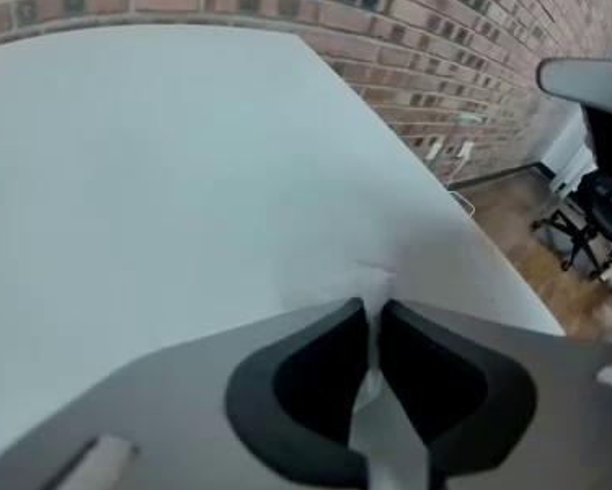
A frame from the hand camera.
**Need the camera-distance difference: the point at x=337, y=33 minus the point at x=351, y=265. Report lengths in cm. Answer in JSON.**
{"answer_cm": 27.3}

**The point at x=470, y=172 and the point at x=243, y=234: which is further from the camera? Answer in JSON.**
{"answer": "point at x=470, y=172"}

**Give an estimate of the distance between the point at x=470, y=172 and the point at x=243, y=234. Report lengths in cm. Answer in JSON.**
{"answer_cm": 159.5}

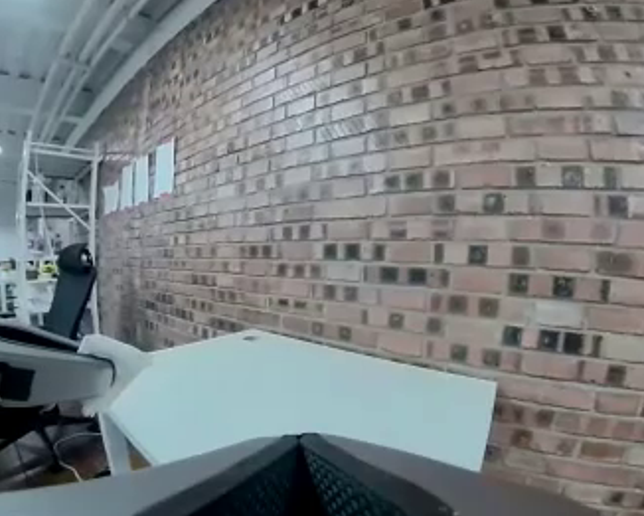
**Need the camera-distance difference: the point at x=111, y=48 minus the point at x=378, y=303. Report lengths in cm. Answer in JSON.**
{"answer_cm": 106.5}

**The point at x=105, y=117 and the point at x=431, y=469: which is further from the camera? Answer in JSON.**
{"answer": "point at x=105, y=117"}

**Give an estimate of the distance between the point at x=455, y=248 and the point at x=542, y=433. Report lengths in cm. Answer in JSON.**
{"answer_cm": 49.2}

